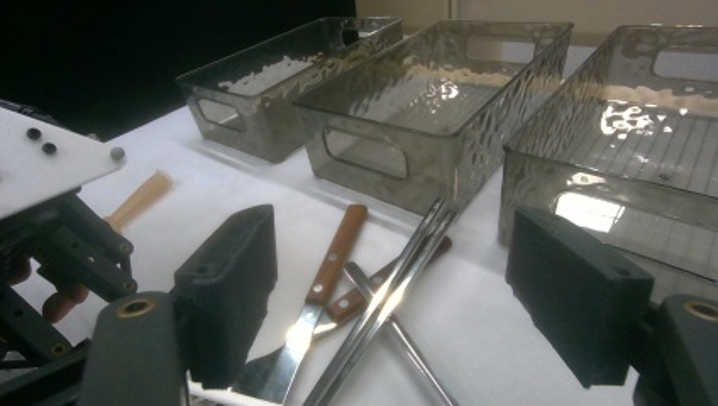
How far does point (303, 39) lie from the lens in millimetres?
551

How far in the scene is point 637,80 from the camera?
36.2 cm

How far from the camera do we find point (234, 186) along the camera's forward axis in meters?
0.366

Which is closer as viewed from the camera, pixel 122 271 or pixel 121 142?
pixel 122 271

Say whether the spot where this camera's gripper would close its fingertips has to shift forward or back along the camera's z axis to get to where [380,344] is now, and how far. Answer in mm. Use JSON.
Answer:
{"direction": "forward", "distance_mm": 99}

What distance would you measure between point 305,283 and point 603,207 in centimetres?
21.9

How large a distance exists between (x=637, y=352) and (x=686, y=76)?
41.0 cm

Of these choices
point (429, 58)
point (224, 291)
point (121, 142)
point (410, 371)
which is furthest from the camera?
point (121, 142)

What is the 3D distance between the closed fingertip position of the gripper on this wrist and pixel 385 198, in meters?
0.193

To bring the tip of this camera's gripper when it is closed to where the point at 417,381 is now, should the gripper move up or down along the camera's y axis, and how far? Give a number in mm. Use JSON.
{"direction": "down", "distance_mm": 85}

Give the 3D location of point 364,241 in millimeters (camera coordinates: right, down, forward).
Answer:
(6, 28, 278)

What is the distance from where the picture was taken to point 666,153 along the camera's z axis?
30.8cm

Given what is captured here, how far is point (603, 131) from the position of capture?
34.6 centimetres

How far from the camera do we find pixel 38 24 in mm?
477

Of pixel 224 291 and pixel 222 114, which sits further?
pixel 222 114

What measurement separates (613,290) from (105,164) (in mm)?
188

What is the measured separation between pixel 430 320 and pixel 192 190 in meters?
0.274

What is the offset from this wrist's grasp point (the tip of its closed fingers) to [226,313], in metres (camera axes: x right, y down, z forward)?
(-0.035, 0.013, -0.041)

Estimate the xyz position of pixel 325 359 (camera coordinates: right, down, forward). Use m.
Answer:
(-0.018, 0.088, 0.209)

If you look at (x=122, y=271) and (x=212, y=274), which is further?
(x=122, y=271)

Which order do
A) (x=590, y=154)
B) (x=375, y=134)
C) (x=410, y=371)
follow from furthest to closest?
(x=590, y=154) → (x=375, y=134) → (x=410, y=371)

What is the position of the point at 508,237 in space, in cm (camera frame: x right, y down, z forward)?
(10.2, 2.3, 24.8)

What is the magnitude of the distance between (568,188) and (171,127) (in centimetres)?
49.0

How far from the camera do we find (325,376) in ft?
0.624

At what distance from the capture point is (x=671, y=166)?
294 millimetres

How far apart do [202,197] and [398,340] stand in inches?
9.78

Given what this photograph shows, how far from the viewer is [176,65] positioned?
61.2 cm
